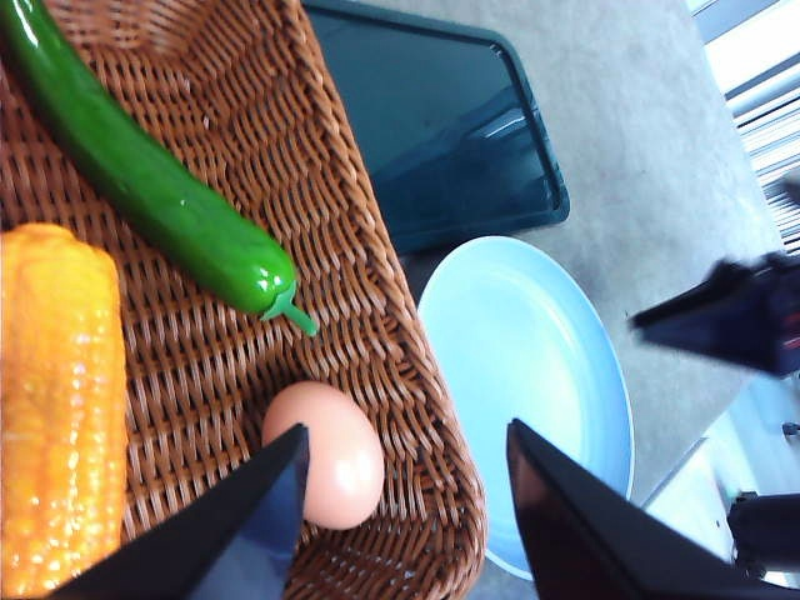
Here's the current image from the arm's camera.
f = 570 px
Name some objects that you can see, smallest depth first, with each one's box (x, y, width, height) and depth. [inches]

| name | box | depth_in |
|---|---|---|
| yellow corn cob | [0, 224, 126, 374] | 6.1 |
| pink egg | [262, 381, 122, 149] | 8.5 |
| green chili pepper | [0, 0, 318, 335] | 8.7 |
| brown wicker basket | [0, 0, 486, 599] | 10.4 |
| light blue plate | [419, 238, 215, 341] | 15.1 |
| dark green tray | [304, 0, 265, 255] | 15.8 |

